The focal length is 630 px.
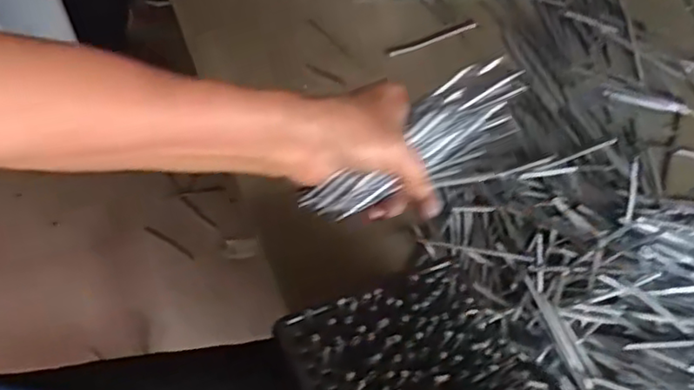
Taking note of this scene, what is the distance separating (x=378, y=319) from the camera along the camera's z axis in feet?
1.35

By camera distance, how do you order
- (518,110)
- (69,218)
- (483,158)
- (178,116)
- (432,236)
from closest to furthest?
(178,116) → (483,158) → (432,236) → (518,110) → (69,218)

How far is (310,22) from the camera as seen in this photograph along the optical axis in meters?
0.66

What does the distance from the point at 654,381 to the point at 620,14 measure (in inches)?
15.61

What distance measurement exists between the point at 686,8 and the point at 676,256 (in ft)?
1.05

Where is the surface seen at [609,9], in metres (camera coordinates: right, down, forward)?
(0.288, -0.204, 0.689)

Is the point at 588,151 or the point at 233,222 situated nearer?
the point at 588,151

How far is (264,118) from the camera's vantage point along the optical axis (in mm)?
370

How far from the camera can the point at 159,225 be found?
112.7 centimetres

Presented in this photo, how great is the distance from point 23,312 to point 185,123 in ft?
3.00

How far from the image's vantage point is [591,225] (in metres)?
0.56

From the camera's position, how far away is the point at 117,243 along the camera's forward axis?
1121 mm

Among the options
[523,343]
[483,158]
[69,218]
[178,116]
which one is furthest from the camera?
[69,218]

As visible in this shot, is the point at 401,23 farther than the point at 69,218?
No

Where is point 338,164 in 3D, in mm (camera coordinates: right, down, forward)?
(-5, -19, 402)

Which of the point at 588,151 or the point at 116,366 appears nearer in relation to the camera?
the point at 116,366

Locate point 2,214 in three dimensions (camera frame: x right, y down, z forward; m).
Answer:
(-0.562, 0.032, 1.022)

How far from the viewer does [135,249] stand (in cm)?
113.1

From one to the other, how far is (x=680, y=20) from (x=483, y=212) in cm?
34.3

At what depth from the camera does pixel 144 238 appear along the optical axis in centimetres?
112.7

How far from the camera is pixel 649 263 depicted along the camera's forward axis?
1.784 ft

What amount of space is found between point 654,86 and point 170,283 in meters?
0.87

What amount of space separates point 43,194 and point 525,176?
0.80 m
